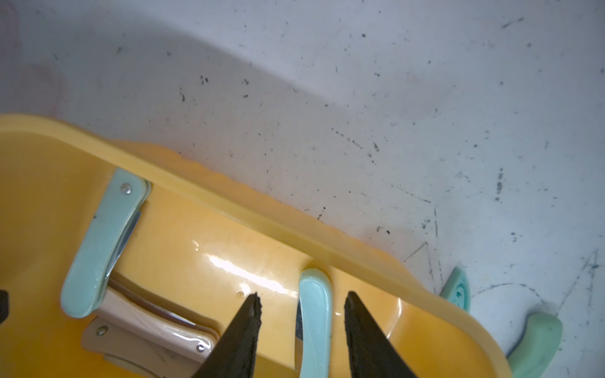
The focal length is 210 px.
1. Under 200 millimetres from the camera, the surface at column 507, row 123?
yes
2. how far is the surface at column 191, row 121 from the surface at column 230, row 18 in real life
60 millimetres
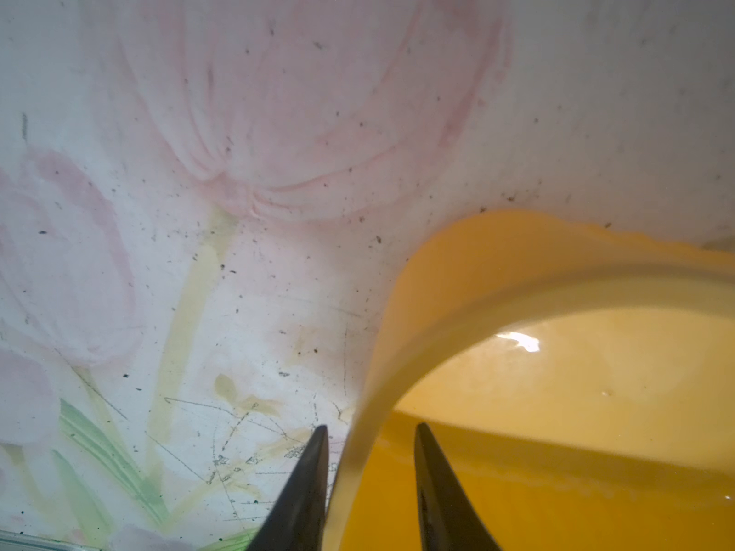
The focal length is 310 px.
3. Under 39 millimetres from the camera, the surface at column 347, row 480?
no
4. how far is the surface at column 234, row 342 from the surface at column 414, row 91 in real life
125 millimetres
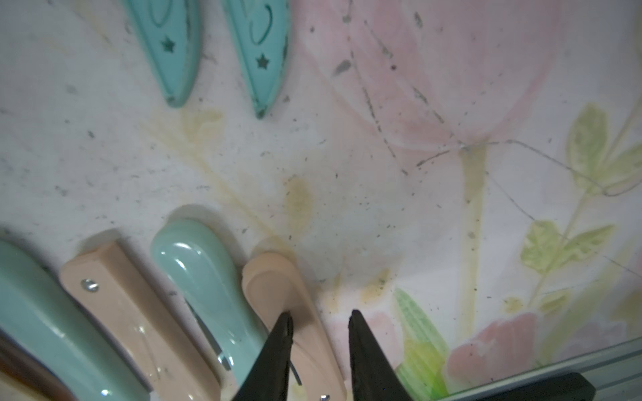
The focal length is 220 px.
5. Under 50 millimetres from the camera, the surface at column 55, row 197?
no
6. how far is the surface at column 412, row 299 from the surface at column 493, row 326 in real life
63 millimetres
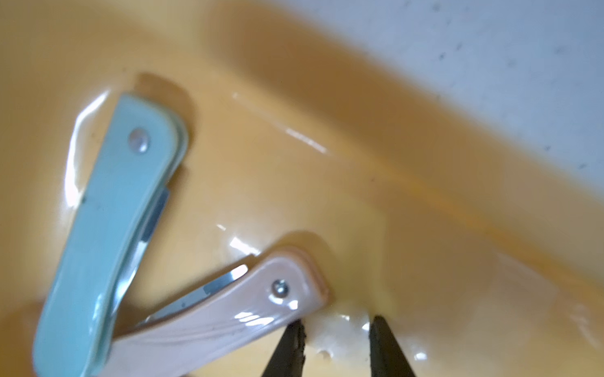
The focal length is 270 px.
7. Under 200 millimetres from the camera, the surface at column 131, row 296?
yes
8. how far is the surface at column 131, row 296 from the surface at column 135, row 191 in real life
43 millimetres
